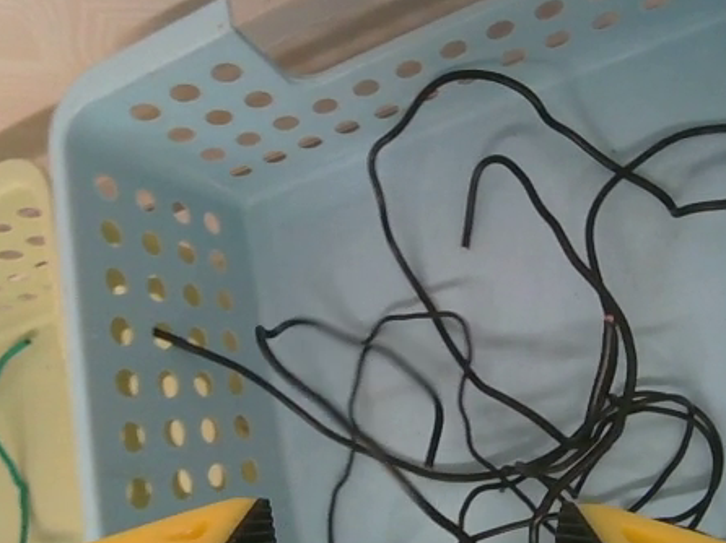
Which is nearest the camera out of the surface at (18, 54) and the surface at (88, 431)? Reply in plain English.
Measured from the camera, the closer of the surface at (18, 54) and the surface at (88, 431) is the surface at (88, 431).
Camera-to-blue basket at (184, 265) range? Roughly is fine. Reply in plain English.
The camera is separated from the blue basket at (184, 265) by 21 cm.
Give me the range from the camera to the surface at (407, 103). Roughly is fine. Reply in plain English.
The surface at (407, 103) has a depth from the camera of 21 cm.
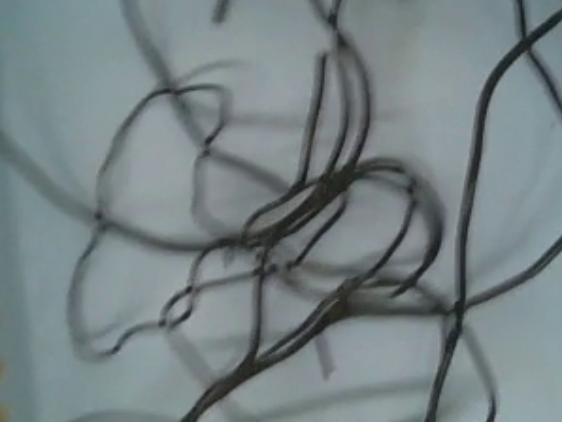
Camera-to-surface at (8, 132) range? Roughly is fine. Reply in plain English.
The camera is separated from the surface at (8, 132) by 26 cm.
Give me the range from the camera to the surface at (398, 78). Roughly is fine. Reply in plain English.
The surface at (398, 78) has a depth from the camera of 23 cm.
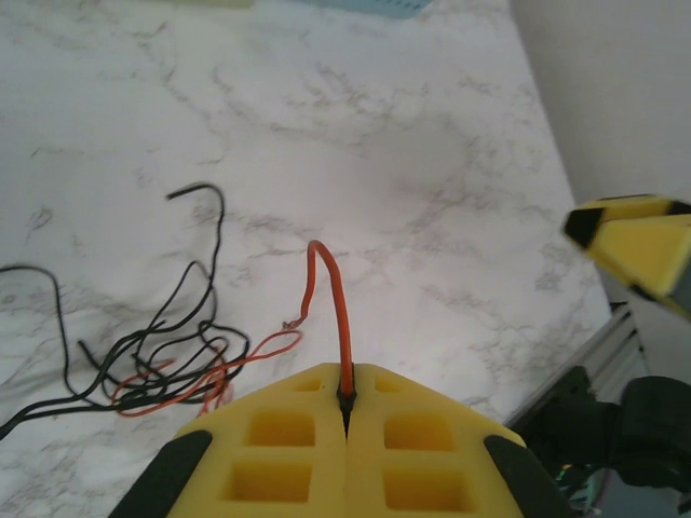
Camera-to-surface at (299, 194) range? Roughly is fine. Reply in plain English.
The camera is separated from the surface at (299, 194) by 33 cm.
Give me the range from the camera to the surface at (275, 165). Roughly is fine. Reply in plain English.
The surface at (275, 165) has a depth from the camera of 32 cm.
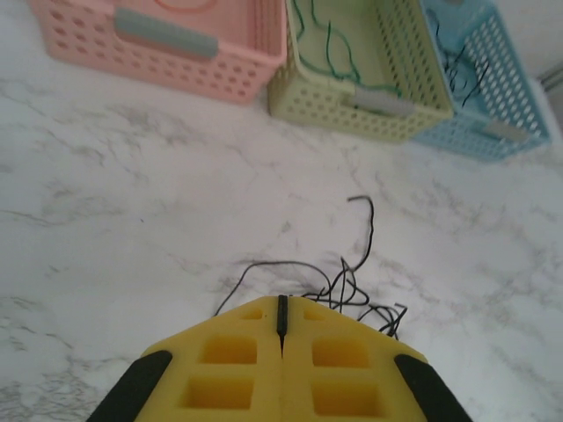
Camera-to-surface at (193, 248) range? Roughly is fine. Reply in plain English.
The camera is separated from the surface at (193, 248) by 30 cm.
Give me the range from the camera to the table at (132, 202). Roughly is fine. Reply in plain English.
The table at (132, 202) has a depth from the camera of 29 cm.
